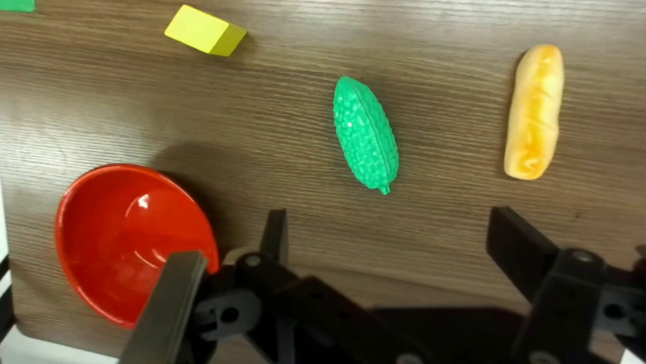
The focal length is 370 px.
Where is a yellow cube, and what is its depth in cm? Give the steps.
Pixel: (205, 31)
Opposite edges: (173, 19), (237, 46)
Apparent size = √((237 - 173)² + (46 - 19)²) = 69 px
Real size ≈ 5.5 cm
Distance = focal length × real size / apparent size = 370 × 5.5 / 69 = 29.5 cm
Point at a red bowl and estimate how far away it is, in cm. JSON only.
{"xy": [133, 243], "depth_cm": 37.4}
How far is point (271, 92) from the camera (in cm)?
32.4
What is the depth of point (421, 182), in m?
0.321
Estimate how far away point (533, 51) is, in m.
0.269
